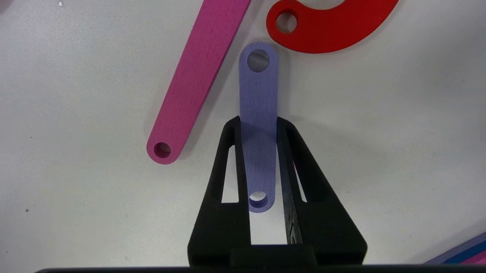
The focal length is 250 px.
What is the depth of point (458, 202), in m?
0.14
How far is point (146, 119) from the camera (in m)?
0.13
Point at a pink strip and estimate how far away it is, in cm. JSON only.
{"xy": [198, 79], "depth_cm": 11.9}
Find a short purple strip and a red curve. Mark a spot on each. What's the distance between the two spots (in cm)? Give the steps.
Short purple strip: at (258, 87), depth ≈ 11.0 cm
Red curve: at (330, 30), depth ≈ 10.7 cm
Gap across the image ≈ 4.0 cm
Depth gap = 11.0 - 10.7 = 0.3 cm
Distance = √(gap across the image² + depth gap²) = √(4.0² + 0.3²) = 4.0 cm
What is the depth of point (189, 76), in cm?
11.9
